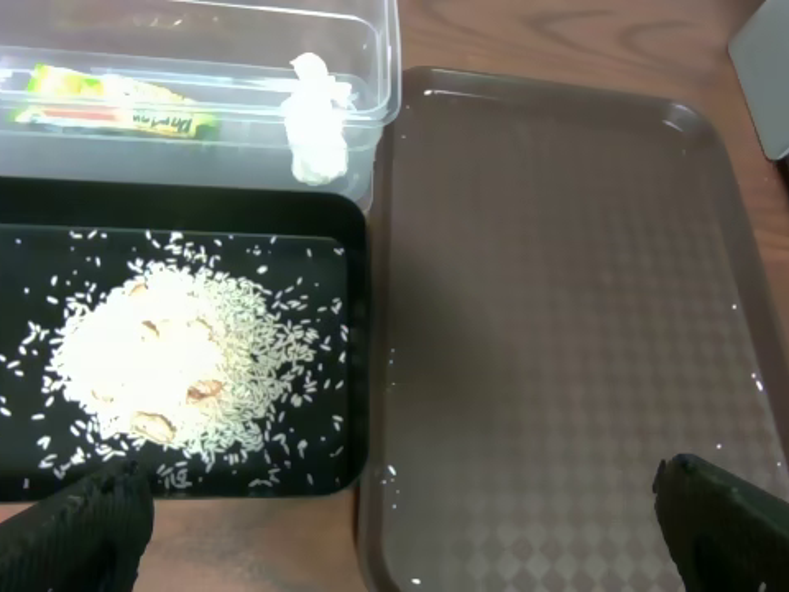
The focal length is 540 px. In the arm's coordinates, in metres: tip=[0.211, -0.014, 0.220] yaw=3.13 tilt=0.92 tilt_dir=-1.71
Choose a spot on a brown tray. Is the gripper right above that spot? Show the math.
Brown tray: at (561, 296)
Going straight down, the gripper lands at: (332, 535)
Gap right in the picture ≈ 0.154 m
Gap up in the picture ≈ 0.159 m
Picture right, in the arm's axes = (cos(yaw), sin(yaw)) = (cos(3.13), sin(3.13)) = (-1.000, 0.012)
Picture up, in the arm's axes = (-sin(yaw), cos(yaw)) = (-0.012, -1.000)
Move = gap right × picture right + gap up × picture up = 0.154 × (-1.000, 0.012) + 0.159 × (-0.012, -1.000) = (-0.156, -0.157) m
Goal = tip + move = (0.211, -0.014) + (-0.156, -0.157) = (0.055, -0.171) m
Length of the move = √((-0.156)² + (-0.157)²) = 0.221 m
Lined up (within 0.02 m)? 0.221 ≥ 0.02, so no
